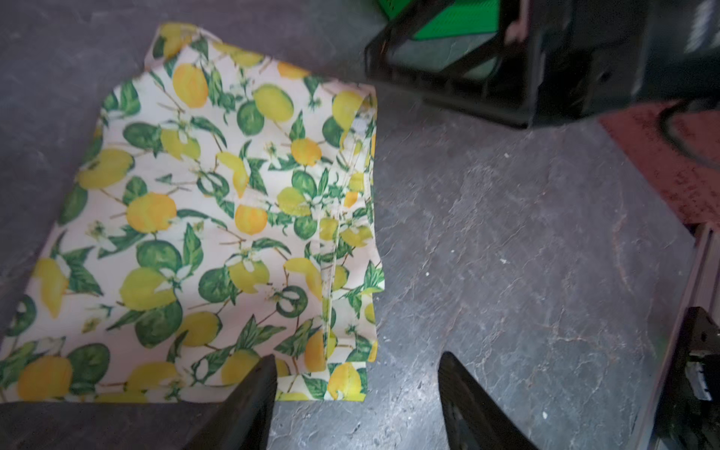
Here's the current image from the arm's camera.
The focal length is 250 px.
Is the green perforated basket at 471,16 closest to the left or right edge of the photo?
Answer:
Right
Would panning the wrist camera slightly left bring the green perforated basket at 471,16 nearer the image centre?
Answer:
No
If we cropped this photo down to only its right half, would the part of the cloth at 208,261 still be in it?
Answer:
No
